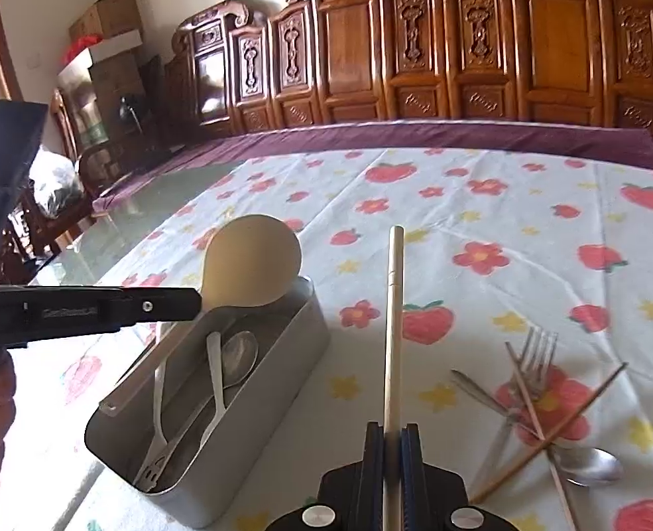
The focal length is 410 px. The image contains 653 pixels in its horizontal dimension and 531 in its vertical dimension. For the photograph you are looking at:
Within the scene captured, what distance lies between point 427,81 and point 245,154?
650 millimetres

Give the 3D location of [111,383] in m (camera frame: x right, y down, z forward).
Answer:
(-0.235, 0.113, 0.380)

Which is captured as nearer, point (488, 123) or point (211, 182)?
point (211, 182)

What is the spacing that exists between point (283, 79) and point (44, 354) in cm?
135.7

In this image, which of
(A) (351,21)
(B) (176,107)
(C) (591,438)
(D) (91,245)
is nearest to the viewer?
(C) (591,438)

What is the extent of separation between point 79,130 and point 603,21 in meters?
2.157

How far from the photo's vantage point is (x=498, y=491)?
197 mm

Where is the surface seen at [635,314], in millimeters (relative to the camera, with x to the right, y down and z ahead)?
(261, 32, 274)

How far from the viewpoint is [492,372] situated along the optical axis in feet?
0.891

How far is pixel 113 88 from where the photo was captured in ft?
5.636

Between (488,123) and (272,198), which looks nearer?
(272,198)

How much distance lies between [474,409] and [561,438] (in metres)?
0.064

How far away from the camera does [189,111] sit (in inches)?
72.65

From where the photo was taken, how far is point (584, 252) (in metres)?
0.358

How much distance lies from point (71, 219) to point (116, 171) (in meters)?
0.304

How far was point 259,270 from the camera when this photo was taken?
231 millimetres

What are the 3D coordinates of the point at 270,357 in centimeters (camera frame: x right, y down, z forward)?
(-3.9, 6.1, 27.1)

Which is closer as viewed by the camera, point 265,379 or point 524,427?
point 524,427

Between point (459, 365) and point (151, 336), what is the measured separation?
330 millimetres

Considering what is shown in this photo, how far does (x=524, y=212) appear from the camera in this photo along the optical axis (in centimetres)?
44.3

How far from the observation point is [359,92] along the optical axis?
136.8 centimetres

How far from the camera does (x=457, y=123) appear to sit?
1145 mm

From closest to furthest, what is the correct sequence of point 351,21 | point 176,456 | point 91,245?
1. point 176,456
2. point 91,245
3. point 351,21
